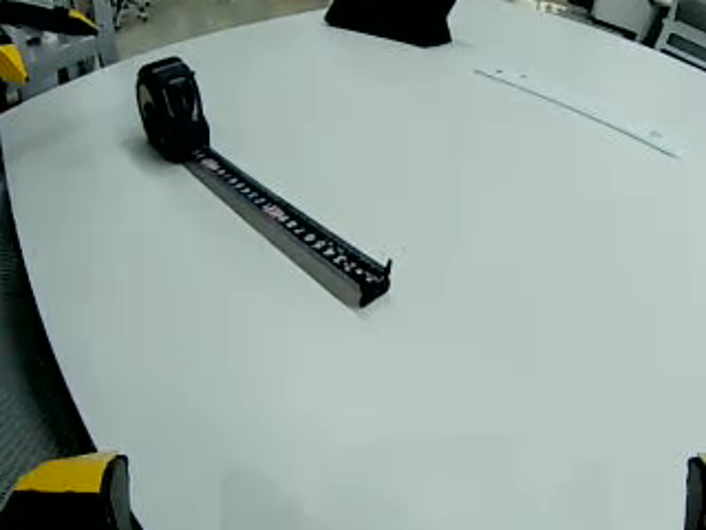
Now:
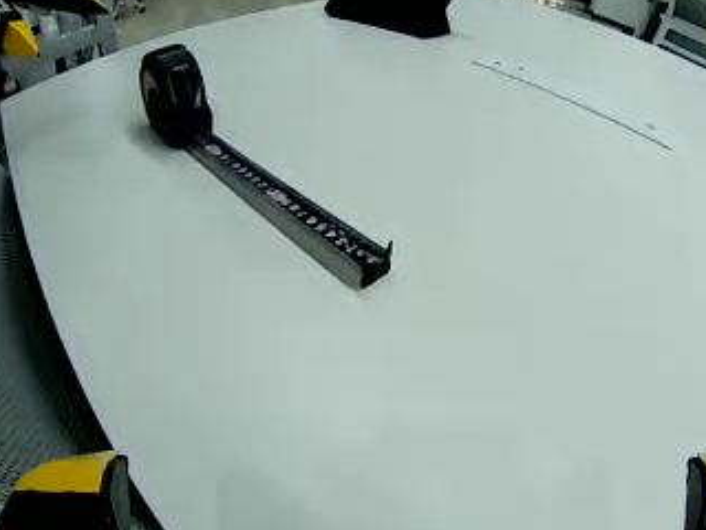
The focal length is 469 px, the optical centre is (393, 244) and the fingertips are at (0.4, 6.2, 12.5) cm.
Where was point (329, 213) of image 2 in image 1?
[327, 230]
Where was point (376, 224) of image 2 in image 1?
[374, 242]
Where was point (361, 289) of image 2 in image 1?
[360, 308]
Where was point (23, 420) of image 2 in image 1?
[17, 445]
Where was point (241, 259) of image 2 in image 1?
[237, 275]
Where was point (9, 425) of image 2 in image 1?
[3, 450]
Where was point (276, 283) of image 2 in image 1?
[273, 300]
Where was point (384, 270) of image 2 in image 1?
[383, 289]
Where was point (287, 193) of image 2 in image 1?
[285, 209]
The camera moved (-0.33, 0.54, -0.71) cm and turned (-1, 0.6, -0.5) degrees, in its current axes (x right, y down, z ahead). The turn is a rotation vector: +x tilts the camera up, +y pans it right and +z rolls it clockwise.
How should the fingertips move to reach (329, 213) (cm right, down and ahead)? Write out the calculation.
Match in image 1: (327, 230)
Lens distortion: small
Without the rotation = (327, 230) rotated by (1, -0.6, 0.5) degrees = (322, 221)
Parallax in y = 221 − 213 = 8 px, too small to triangulate
Estimated depth ≈ 31.2 cm
Right of the camera = (x − centre x) × depth / focal length = (329 − 393) × 31.2 / 469 = -4.3 cm
Down from the camera = (y − centre y) × depth / focal length = (213 − 244) × 31.2 / 469 = -2.1 cm
From the fingertips = (right, down, depth) − fingertips = (-4.3, -2.1, 31.2) − (0.4, 6.2, 12.5) = (-4.7, -8.3, 18.7) cm
If I closed now, would that point be between the fingertips? no
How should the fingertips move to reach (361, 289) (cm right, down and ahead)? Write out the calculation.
Match in image 1: (360, 308)
Lens distortion: small
Without the rotation = (360, 308) rotated by (1, -0.6, 0.5) degrees = (355, 299)
Parallax in y = 299 − 289 = 10 px
Pixels from centre = 299 − 244 = 55 px
Depth = (focal length × move down − pixels from centre × move ahead) / parallax = (469 × 0.54 − 55 × (-0.71)) / 10 = (253.26 − (-39.05)) / 10 = 292.31 / 10 = 29.2 cm
Right of the camera = (x − centre x) × depth / focal length = (361 − 393) × 29.2 / 469 = -2.0 cm
Down from the camera = (y − centre y) × depth / focal length = (289 − 244) × 29.2 / 469 = 2.8 cm
From the fingertips = (right, down, depth) − fingertips = (-2.0, 2.8, 29.2) − (0.4, 6.2, 12.5) = (-2.4, -3.4, 16.7) cm
If I closed now, would that point be between the fingertips? no
